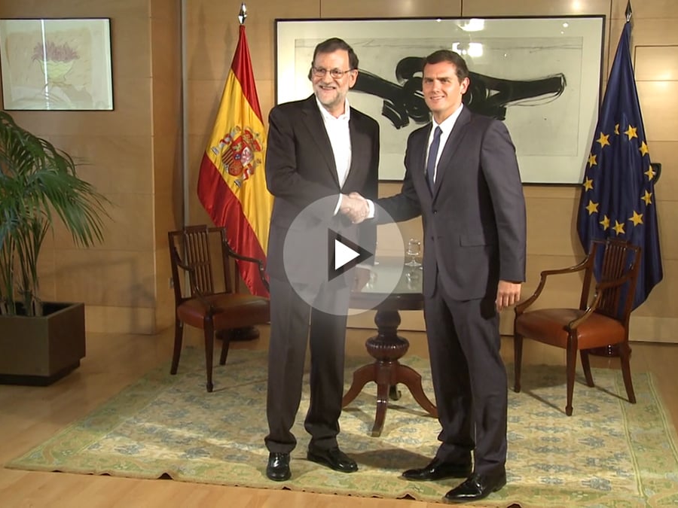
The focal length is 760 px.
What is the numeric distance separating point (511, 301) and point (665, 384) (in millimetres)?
2127

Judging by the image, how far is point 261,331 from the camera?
550 cm

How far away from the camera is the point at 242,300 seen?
14.1 ft

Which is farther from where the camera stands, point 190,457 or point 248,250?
point 248,250

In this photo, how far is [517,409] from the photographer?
12.7ft

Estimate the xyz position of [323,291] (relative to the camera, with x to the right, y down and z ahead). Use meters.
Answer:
(-0.06, 0.14, 2.93)

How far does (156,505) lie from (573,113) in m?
3.74

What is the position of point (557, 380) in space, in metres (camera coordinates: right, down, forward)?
(1.25, 0.73, 4.36)

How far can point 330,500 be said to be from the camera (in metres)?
2.84

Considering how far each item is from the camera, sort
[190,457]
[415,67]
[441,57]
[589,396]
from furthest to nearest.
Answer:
[415,67] > [589,396] > [190,457] > [441,57]

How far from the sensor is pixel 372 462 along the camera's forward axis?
3.19m

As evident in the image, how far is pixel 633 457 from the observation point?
10.7 feet

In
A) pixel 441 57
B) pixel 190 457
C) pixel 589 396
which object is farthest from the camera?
pixel 589 396

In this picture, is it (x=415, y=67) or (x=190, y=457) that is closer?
(x=190, y=457)

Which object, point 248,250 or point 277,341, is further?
point 248,250

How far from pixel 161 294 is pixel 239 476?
8.45 ft

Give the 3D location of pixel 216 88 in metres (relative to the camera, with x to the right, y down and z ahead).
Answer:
(-0.89, -1.20, 5.52)

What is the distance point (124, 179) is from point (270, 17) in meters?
1.53

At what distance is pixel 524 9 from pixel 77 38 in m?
3.01

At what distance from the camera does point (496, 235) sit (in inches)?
108

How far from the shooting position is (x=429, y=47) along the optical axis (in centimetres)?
522

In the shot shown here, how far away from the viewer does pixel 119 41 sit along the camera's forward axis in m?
5.12

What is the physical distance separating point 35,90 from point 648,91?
13.6 feet
